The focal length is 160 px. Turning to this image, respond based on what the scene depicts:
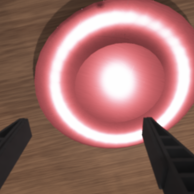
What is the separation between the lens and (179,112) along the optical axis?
0.720 feet

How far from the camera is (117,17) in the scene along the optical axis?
0.15m

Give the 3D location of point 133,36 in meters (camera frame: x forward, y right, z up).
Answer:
(0.167, 0.038, 0.064)

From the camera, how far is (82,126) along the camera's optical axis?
229 mm

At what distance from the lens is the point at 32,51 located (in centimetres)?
17.9

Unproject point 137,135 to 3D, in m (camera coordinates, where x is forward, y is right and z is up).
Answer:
(0.243, 0.062, -0.058)

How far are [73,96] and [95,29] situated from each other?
0.286 feet

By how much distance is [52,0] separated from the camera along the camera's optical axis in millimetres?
153

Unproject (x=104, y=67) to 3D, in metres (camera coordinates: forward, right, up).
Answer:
(0.188, 0.008, 0.035)

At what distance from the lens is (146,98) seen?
216mm

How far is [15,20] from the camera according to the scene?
0.16m

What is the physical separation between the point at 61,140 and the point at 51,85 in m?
0.11

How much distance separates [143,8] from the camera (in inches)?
5.73

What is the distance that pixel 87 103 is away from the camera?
0.708 feet
